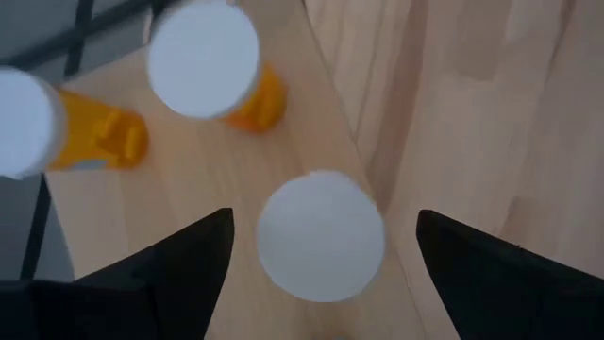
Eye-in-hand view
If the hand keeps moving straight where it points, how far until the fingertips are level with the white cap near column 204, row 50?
For the fingertips to be even with the white cap near column 204, row 50, the arm must advance 24 millimetres.
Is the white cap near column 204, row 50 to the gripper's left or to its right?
Relative to my fingers, the white cap near column 204, row 50 is on my left.
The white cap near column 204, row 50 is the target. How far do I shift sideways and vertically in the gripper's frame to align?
To line the gripper up with the white cap near column 204, row 50 in its own frame, it should move 47 millimetres left and 59 millimetres up.
